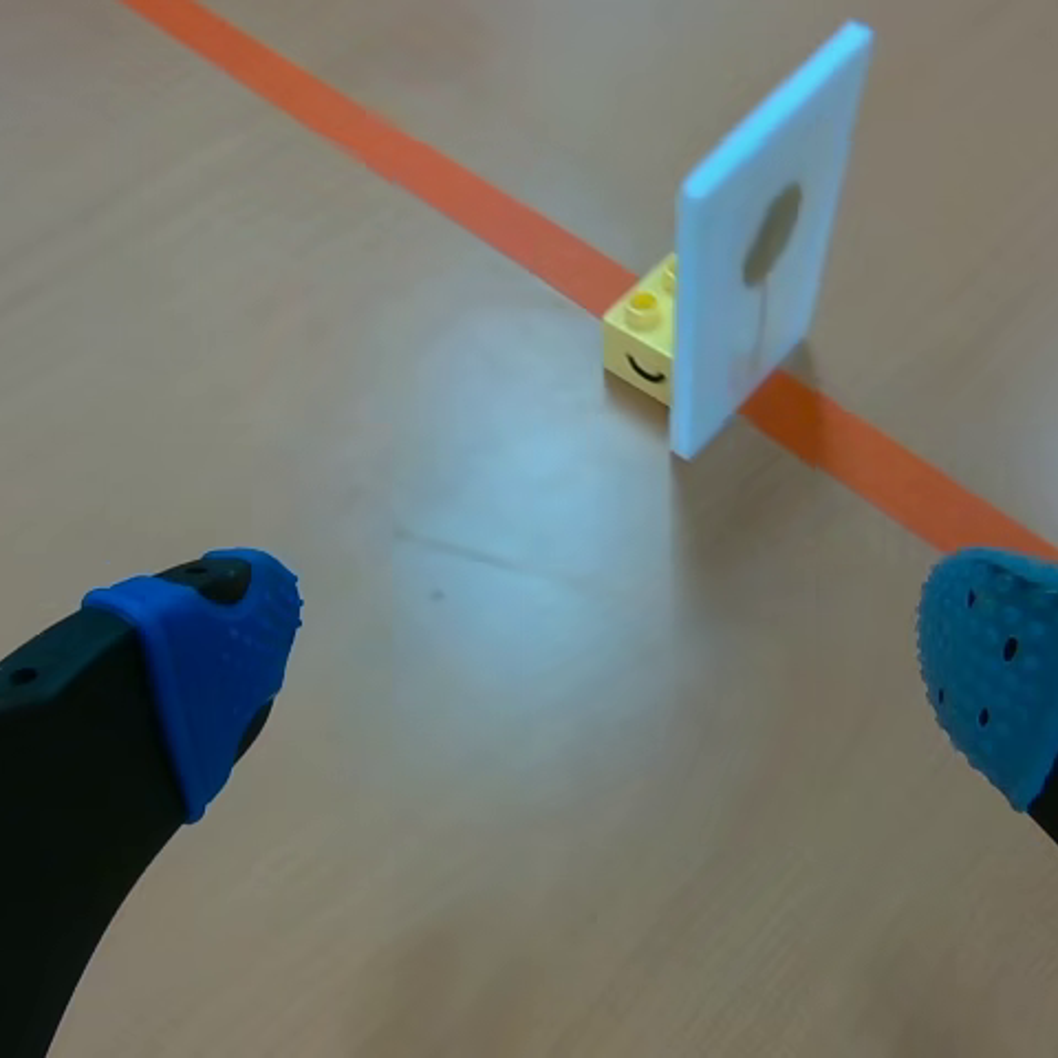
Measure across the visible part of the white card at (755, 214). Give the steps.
Real size ≈ 8.2 cm
Edge pixels: (704, 444), (785, 82)
Size in the image = sqrt((785 - 704)^2 + (444 - 82)^2) = 371 px
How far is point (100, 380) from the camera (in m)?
0.23
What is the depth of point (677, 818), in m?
0.17
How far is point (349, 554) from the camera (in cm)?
20.6
